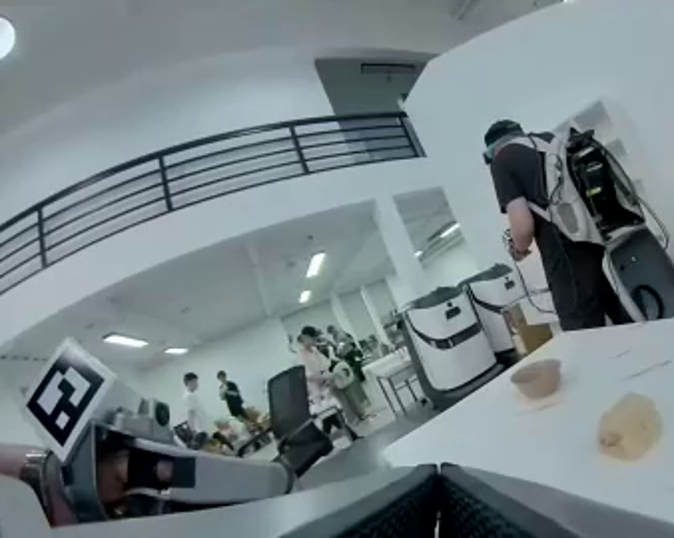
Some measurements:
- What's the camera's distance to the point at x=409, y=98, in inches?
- I'd say 149.8 inches.
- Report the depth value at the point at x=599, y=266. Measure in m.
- The point at x=599, y=266 sits about 0.829 meters away.
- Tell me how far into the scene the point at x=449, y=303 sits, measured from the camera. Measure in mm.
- Roughly 2391 millimeters.
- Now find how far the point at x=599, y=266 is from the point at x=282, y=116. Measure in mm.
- 3892 millimeters or so.
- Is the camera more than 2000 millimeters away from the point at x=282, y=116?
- yep
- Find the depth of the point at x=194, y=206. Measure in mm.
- It's roughly 3026 millimeters from the lens.
